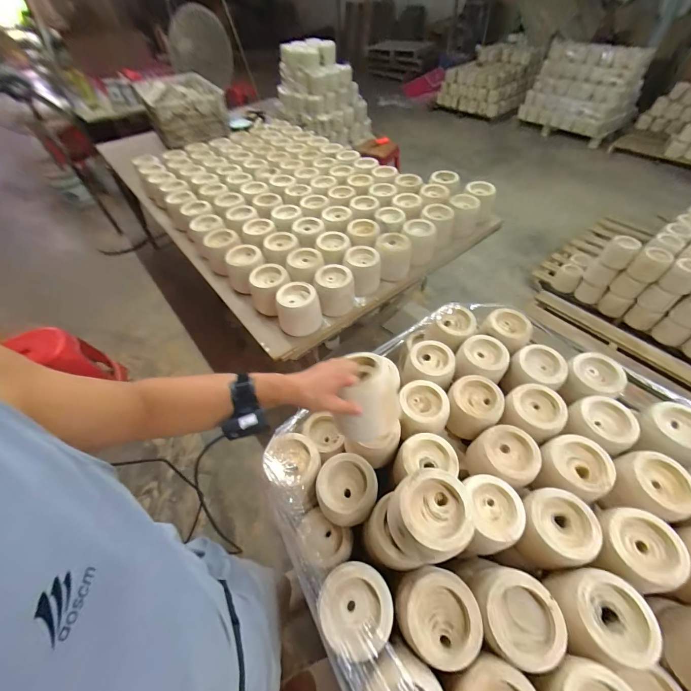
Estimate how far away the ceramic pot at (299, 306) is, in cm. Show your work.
Edges: (299, 282), (299, 337)
Actual size ≈ 17.7 cm
Size in the image = 337 - 282 = 55 px
Focal length ≈ 310 px
Depth = focal length · actual size / size in the image = 310 · 17.7 / 55 = 99.8 cm
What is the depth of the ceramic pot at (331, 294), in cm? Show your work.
Edges: (334, 264), (334, 317)
Actual size ≈ 17.3 cm
Size in the image = 317 - 264 = 53 px
Depth = focal length · actual size / size in the image = 310 · 17.3 / 53 = 101.2 cm
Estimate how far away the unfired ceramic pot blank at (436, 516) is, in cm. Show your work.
Edges: (430, 468), (430, 563)
Actual size ≈ 16.8 cm
Size in the image = 563 - 468 = 95 px
Depth = focal length · actual size / size in the image = 310 · 16.8 / 95 = 54.8 cm
